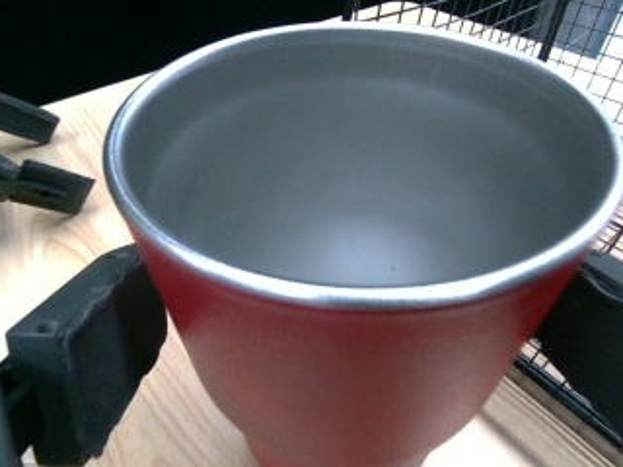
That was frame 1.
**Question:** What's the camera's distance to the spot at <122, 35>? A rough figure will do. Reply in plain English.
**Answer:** 36 in from the camera.

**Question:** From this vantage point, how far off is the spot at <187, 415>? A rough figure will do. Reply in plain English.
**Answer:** It's roughly 7 in from the lens.

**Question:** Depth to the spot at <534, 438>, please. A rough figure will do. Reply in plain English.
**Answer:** Around 6 in.

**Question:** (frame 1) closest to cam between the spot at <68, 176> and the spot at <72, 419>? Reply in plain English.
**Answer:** The spot at <72, 419> sits closer.

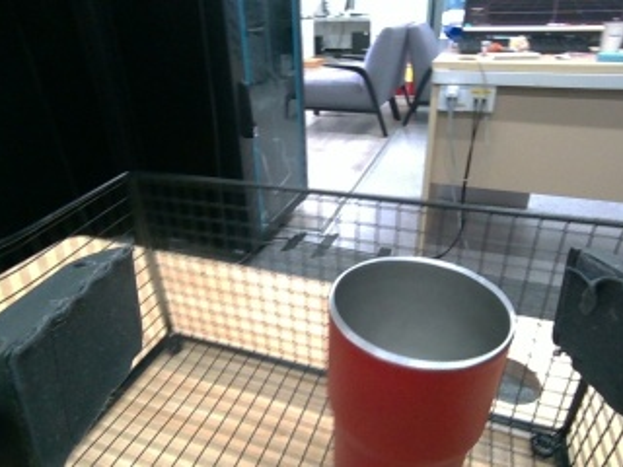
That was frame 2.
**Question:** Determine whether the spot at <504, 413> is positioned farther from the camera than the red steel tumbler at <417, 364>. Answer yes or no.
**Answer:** Yes.

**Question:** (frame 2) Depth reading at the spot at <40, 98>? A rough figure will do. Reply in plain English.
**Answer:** The spot at <40, 98> sits about 46 in away.

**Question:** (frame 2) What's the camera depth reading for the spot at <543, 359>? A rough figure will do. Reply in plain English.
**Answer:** That's 14 in.

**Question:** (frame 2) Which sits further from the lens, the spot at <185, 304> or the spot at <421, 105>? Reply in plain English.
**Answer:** The farther one is the spot at <421, 105>.

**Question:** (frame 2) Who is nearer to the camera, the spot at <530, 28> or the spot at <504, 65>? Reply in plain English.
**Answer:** The spot at <504, 65> is closer to the camera.

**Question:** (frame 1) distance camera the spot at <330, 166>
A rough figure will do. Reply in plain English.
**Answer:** It's roughly 5 in from the lens.

